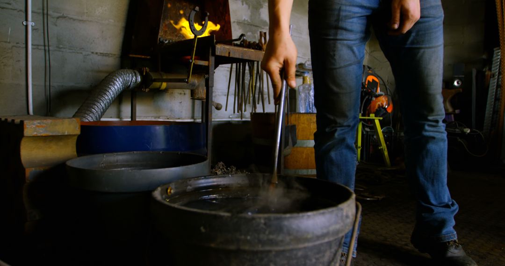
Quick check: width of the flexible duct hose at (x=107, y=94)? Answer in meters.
0.098 meters
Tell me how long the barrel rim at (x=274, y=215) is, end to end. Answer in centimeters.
38.3 centimeters
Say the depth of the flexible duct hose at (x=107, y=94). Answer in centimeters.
194.3 centimeters
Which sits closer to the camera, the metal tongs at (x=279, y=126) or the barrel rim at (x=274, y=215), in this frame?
the barrel rim
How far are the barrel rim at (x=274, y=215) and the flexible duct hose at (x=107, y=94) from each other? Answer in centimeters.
138.6 centimeters
